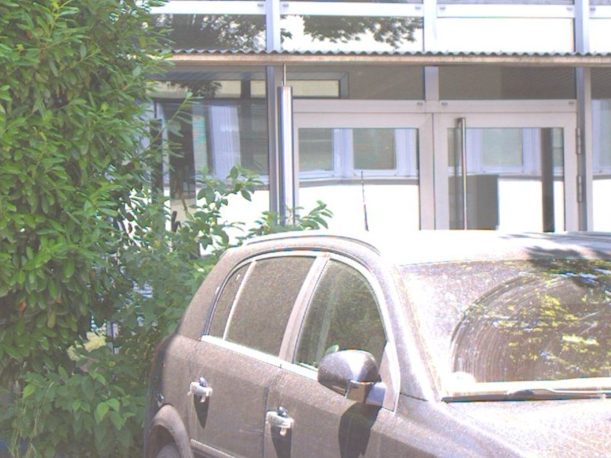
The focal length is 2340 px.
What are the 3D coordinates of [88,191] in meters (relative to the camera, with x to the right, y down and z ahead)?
(-1.14, -0.19, 12.27)

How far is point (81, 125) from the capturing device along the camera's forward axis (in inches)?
480

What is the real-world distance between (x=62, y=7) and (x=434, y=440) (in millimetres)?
5725

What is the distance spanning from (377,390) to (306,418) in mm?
603

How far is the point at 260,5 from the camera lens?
61.4 feet

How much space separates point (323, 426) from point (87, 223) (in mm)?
4693

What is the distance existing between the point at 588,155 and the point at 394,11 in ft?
8.29

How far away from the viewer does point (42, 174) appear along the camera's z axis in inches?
469

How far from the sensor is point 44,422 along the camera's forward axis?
476 inches

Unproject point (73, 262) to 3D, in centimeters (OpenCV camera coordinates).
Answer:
(-118, 17, 1189)

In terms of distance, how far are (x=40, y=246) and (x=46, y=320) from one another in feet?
1.50

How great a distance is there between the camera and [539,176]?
71.3ft

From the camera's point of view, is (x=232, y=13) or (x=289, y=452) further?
(x=232, y=13)

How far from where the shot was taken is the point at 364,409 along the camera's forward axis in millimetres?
7218

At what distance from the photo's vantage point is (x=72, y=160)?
473 inches

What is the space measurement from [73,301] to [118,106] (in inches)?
47.2

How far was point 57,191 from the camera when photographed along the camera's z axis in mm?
12034

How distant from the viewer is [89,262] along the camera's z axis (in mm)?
11929

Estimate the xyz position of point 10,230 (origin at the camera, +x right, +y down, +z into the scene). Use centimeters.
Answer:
(-151, 1, 1191)
